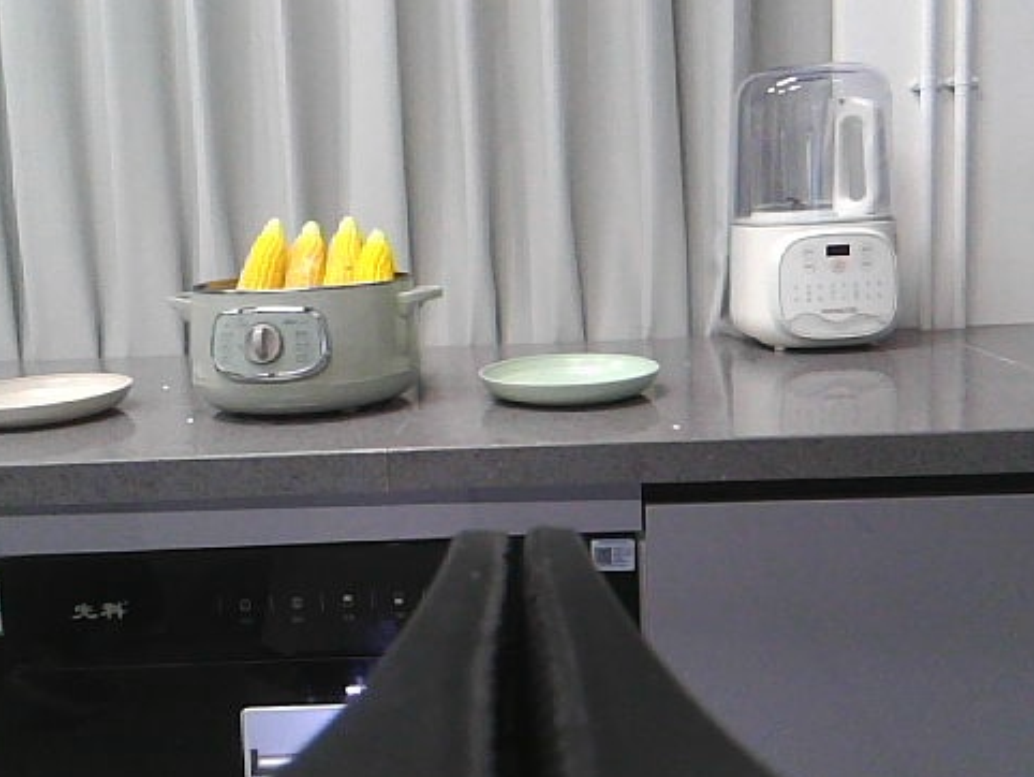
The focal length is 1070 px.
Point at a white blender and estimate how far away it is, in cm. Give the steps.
Location: (811, 235)
Edges: (814, 67), (814, 346)
Apparent size = 346 − 67 = 279 px
True size ≈ 35.4 cm
Distance = focal length × true size / apparent size = 1070 × 35.4 / 279 = 135.8 cm
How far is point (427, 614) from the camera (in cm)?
9.7
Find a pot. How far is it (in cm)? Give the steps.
Location: (320, 348)
Edges: (188, 348), (416, 342)
Apparent size = √((416 − 188)² + (348 − 342)²) = 228 px
True size ≈ 23.2 cm
Distance = focal length × true size / apparent size = 1070 × 23.2 / 228 = 108.9 cm
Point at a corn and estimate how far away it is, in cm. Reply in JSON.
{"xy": [264, 269], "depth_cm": 120.0}
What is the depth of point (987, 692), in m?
0.983
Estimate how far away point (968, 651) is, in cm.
97.7
